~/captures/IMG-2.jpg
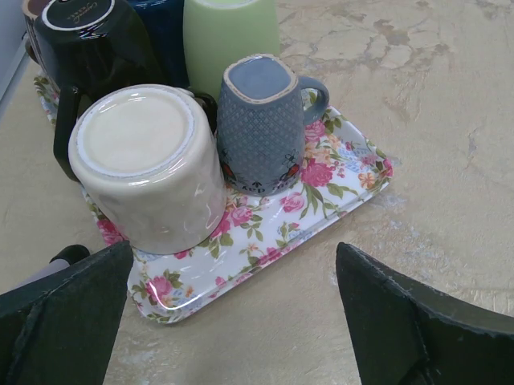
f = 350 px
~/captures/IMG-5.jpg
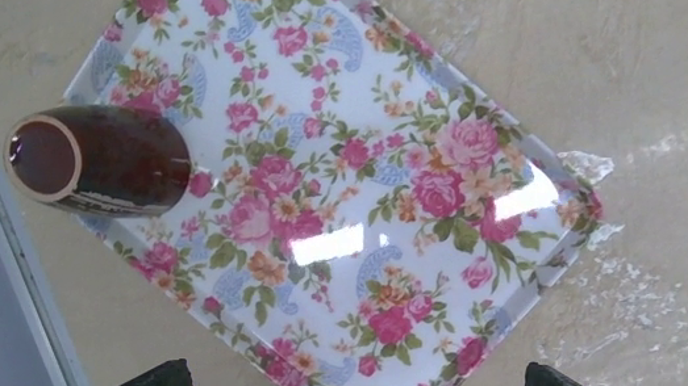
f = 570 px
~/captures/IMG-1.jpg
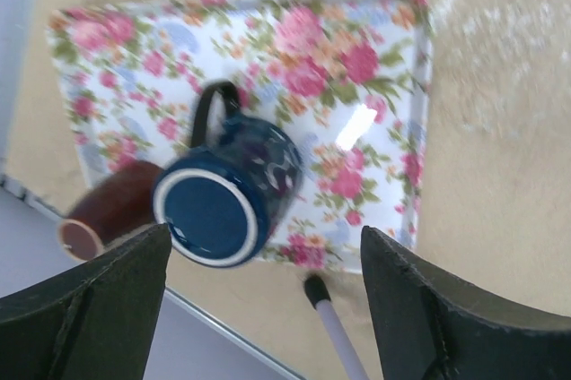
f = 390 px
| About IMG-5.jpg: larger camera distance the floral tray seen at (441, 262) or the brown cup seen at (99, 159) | the floral tray |
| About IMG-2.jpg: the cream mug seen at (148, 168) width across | 7.4 cm |
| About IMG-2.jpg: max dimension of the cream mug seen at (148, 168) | 11.3 cm |
